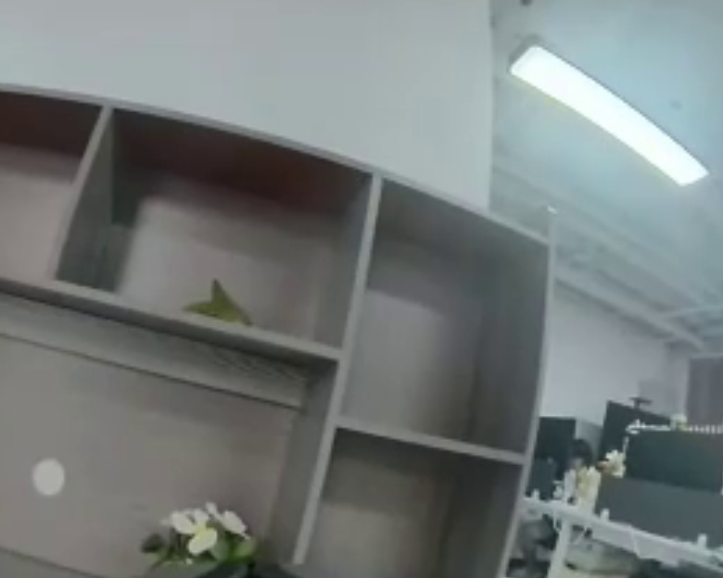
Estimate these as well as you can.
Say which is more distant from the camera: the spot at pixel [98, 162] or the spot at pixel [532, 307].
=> The spot at pixel [532, 307]
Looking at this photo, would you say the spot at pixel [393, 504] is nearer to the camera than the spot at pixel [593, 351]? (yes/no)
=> Yes
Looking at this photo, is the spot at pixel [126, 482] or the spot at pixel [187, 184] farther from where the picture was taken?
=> The spot at pixel [187, 184]
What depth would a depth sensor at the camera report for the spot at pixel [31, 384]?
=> ~39.5 cm
